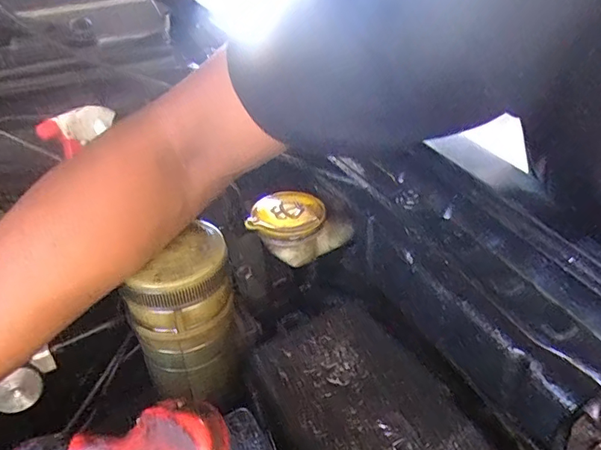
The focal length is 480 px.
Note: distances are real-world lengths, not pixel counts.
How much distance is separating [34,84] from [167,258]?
11.23 inches

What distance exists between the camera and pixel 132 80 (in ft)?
1.754

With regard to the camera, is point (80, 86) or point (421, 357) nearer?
point (421, 357)

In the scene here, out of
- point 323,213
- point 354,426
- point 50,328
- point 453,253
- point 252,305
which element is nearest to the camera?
point 50,328

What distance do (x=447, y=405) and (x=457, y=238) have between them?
11.3 centimetres

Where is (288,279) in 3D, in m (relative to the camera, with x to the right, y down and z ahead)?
(-0.011, 0.053, 0.472)

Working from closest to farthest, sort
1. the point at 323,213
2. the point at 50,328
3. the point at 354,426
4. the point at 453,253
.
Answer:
1. the point at 50,328
2. the point at 354,426
3. the point at 453,253
4. the point at 323,213

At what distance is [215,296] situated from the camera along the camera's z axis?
34.3 cm

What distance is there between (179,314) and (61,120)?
262 millimetres

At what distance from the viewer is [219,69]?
0.293 m

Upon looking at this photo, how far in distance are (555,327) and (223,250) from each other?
0.702 feet

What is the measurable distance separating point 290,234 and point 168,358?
0.128m

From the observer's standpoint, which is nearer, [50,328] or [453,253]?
[50,328]

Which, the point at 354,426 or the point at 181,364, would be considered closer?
the point at 354,426

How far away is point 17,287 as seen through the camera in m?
0.260

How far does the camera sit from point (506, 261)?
0.307 metres

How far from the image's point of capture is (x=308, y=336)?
0.372 metres

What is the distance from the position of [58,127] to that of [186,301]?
0.847 feet

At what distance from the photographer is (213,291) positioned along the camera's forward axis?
34.0 cm

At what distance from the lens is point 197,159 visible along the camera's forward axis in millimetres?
308

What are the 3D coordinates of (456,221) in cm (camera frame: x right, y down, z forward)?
(11.0, -0.3, 34.0)

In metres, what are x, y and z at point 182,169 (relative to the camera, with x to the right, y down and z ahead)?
(-0.075, -0.035, 0.307)

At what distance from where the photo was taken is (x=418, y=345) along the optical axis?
1.112ft
